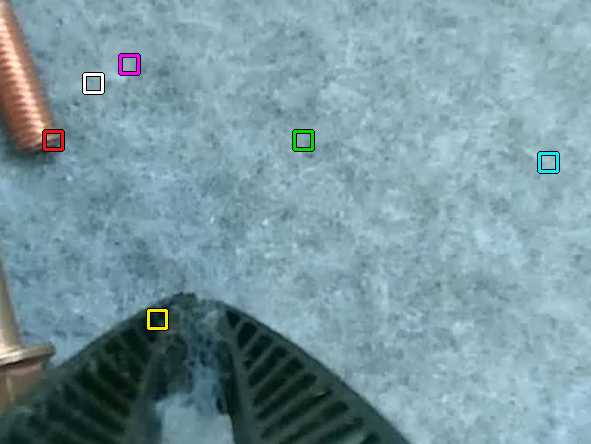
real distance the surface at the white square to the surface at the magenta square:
0.8 cm
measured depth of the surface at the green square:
14.0 cm
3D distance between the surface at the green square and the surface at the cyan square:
5.0 cm
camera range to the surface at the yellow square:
11.5 cm
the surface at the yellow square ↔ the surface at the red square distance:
4.3 cm
